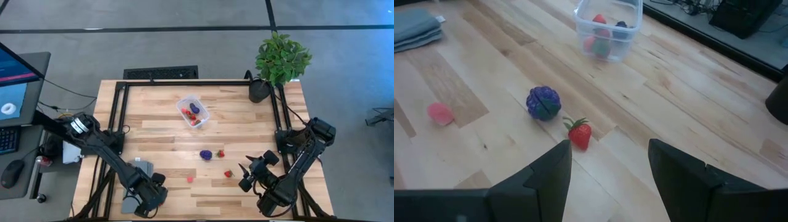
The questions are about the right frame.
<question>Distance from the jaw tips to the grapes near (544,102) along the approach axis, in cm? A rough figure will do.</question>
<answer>17 cm</answer>
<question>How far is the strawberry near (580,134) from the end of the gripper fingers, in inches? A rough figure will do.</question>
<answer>6 in</answer>
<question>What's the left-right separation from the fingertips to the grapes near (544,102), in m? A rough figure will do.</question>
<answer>left: 0.08 m</answer>
